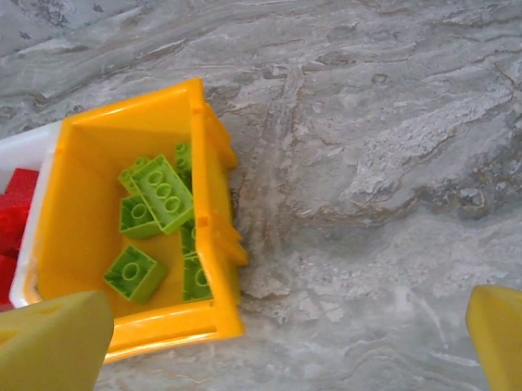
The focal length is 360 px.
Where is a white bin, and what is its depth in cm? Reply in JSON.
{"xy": [25, 145], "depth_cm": 29.5}
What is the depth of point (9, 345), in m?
0.065
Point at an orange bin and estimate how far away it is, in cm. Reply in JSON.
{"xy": [206, 187], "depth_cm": 22.4}
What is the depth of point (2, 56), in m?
0.527
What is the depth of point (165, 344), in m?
0.227
